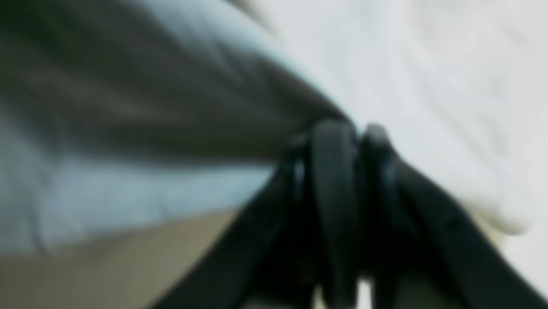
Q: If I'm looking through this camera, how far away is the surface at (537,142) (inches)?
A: The surface at (537,142) sits about 12.2 inches away.
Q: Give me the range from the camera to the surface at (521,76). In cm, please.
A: Its depth is about 30.9 centimeters.
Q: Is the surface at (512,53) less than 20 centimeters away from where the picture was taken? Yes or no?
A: no
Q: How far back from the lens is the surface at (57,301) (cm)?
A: Looks like 20.8 centimeters.
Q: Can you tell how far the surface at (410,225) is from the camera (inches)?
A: Somewhere near 3.4 inches.
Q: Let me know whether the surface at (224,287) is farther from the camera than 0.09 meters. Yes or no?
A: no
